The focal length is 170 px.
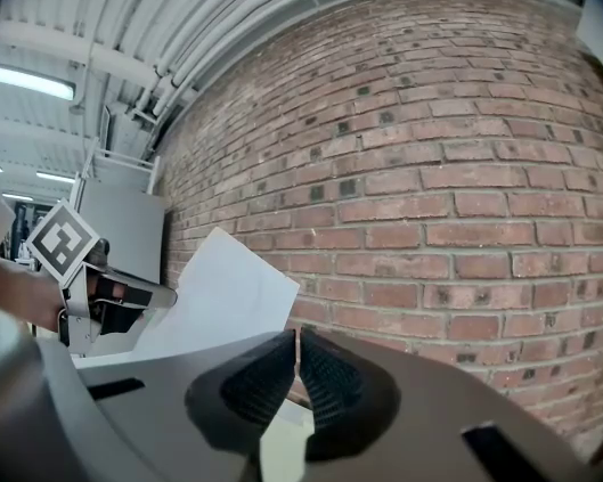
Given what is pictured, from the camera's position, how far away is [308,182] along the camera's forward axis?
0.444m

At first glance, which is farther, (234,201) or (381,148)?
(234,201)

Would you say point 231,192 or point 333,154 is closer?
point 333,154

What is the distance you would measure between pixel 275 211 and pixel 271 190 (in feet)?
0.223

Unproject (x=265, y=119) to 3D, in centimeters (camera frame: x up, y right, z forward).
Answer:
(46.4, -13.7, 56.9)

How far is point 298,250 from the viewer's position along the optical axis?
438 mm

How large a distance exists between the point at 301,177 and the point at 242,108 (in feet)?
1.850

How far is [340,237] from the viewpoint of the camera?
0.384 m

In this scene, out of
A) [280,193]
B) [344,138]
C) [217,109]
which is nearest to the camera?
[344,138]

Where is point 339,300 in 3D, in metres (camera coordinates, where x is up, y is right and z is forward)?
(-0.133, 0.084, 0.369)

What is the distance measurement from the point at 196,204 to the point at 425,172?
0.909m

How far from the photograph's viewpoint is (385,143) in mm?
343

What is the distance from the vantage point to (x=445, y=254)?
269mm

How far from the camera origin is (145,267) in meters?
0.765

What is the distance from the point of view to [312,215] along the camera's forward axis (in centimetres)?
42.6

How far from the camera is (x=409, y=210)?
310 millimetres

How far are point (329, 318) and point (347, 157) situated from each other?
0.386 meters
